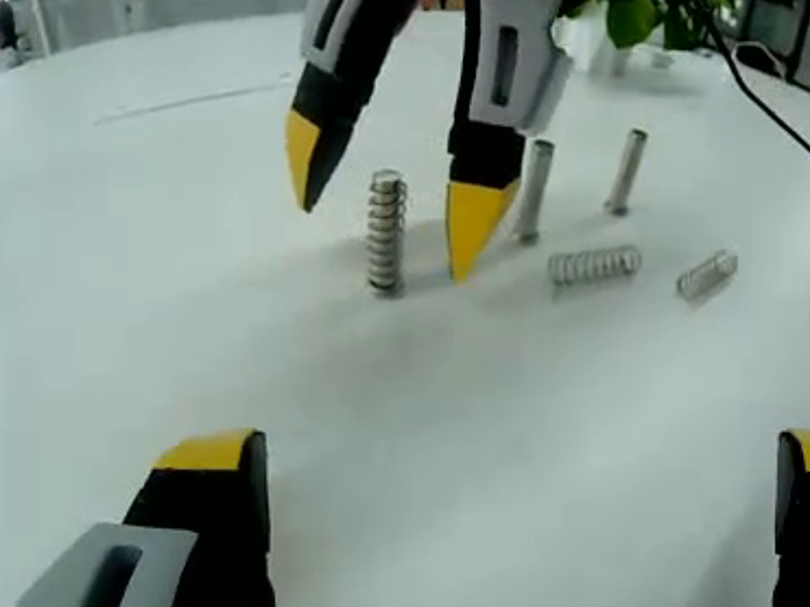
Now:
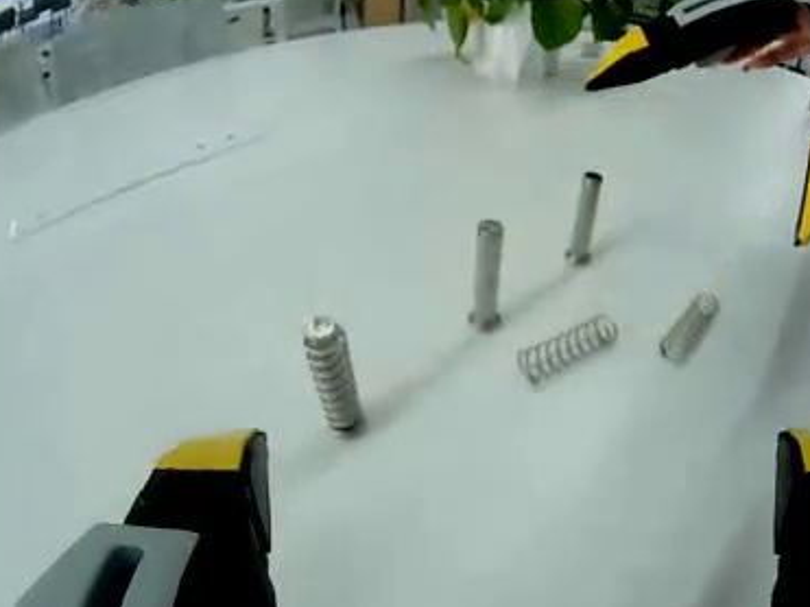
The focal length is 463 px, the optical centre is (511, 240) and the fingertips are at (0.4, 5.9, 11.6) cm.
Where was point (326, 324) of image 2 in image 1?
[393, 174]
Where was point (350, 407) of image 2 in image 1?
[394, 266]
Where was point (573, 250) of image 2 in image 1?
[611, 201]
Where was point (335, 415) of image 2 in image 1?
[378, 270]
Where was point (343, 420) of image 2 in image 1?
[385, 277]
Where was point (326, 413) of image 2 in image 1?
[371, 268]
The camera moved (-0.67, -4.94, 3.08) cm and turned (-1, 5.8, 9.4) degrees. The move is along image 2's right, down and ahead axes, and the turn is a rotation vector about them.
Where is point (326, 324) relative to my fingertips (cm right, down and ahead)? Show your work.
Same point in image 1: (393, 174)
Lens distortion: small
With the camera's turn undone = (393, 174) rotated by (1, -5.8, -9.4) degrees = (331, 188)
Disparity in y = 188 − 324 = -136 px
Pixels from centre = 188 − 240 = -52 px
Depth = (focal length × move down − pixels from centre × move ahead) / disparity = (463 × (-4.94) − (-52) × 3.08) / (-136) = (-2287.22 − (-160.16)) / (-136) = -2127.06 / (-136) = 15.6 cm
Right of the camera ≈ -6.7 cm
Down from the camera ≈ 3.0 cm
From the fingertips = (right, down, depth) − fingertips = (-6.7, 3.0, 15.6) − (0.4, 5.9, 11.6) = (-7.1, -2.9, 4.0) cm
Between the fingers? no
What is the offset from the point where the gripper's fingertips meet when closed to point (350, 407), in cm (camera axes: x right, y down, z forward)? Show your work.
Same point in image 1: (394, 266)
Lens distortion: too large to triangulate
Depth by eye ≈ 16.7 cm
Right of the camera ≈ -6.4 cm
Down from the camera ≈ 6.6 cm
From the fingertips = (right, down, depth) − fingertips = (-6.4, 6.6, 16.7) − (0.4, 5.9, 11.6) = (-6.8, 0.7, 5.1) cm
Between the fingers? no
